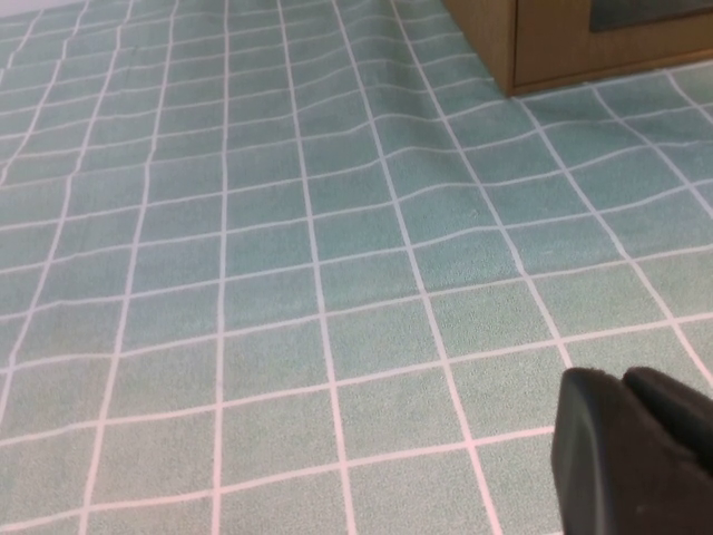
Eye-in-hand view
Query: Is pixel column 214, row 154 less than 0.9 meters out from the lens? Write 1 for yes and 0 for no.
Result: 1
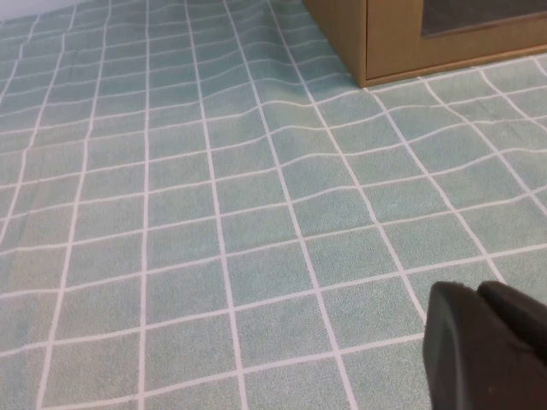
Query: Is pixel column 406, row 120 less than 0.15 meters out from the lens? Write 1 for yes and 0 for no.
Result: 0
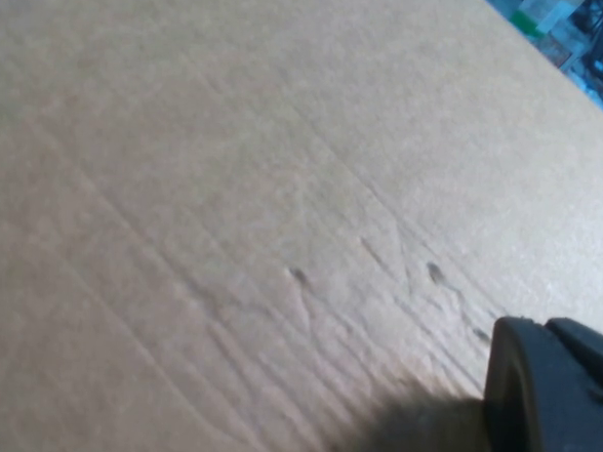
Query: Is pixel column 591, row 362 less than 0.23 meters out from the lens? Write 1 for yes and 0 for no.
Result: 1
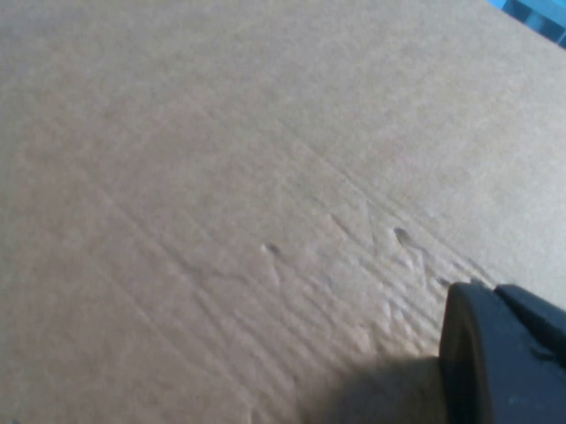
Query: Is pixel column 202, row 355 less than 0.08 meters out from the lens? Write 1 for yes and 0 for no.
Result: 0
